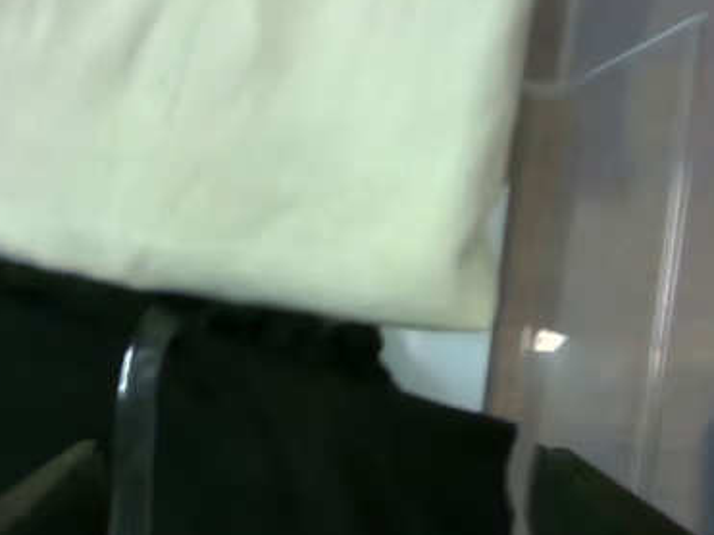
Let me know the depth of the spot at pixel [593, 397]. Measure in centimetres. 25.0
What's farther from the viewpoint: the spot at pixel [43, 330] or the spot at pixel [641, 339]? spot at pixel [641, 339]
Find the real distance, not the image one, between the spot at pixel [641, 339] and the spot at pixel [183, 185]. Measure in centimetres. 18.4
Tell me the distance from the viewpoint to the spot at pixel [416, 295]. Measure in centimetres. 18.7
